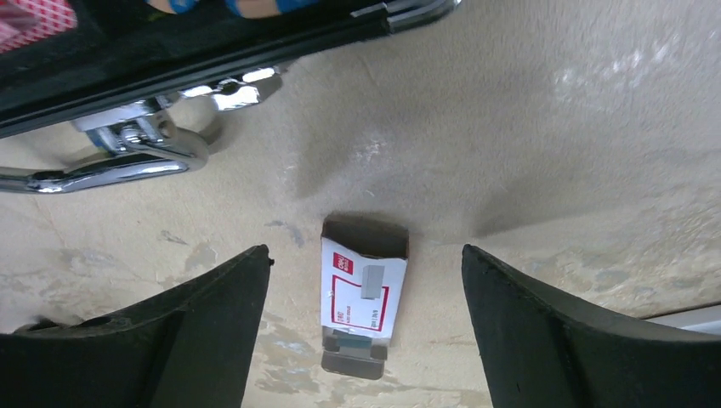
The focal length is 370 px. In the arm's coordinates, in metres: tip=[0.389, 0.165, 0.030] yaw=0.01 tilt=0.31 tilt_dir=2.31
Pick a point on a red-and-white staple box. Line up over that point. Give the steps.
Red-and-white staple box: pixel (353, 307)
Going straight down, the gripper lands at: (367, 258)
Error right in the picture ~ -0.007 m
Error up in the picture ~ -0.036 m
Picture right, in the arm's axes = (cos(yaw), sin(yaw)) = (cos(0.01), sin(0.01)) = (1.000, 0.010)
Picture up, in the arm's axes = (-sin(yaw), cos(yaw)) = (-0.010, 1.000)
Move = error right * picture right + error up * picture up = -0.007 * (1.000, 0.010) + (-0.036) * (-0.010, 1.000) = (-0.007, -0.036) m
New position = tip + move = (0.389, 0.165) + (-0.007, -0.036) = (0.382, 0.129) m
Length of the move = sqrt((-0.007)**2 + (-0.036)**2) = 0.037 m
Already lined up (within 0.02 m)? 0.037 >= 0.02, so no
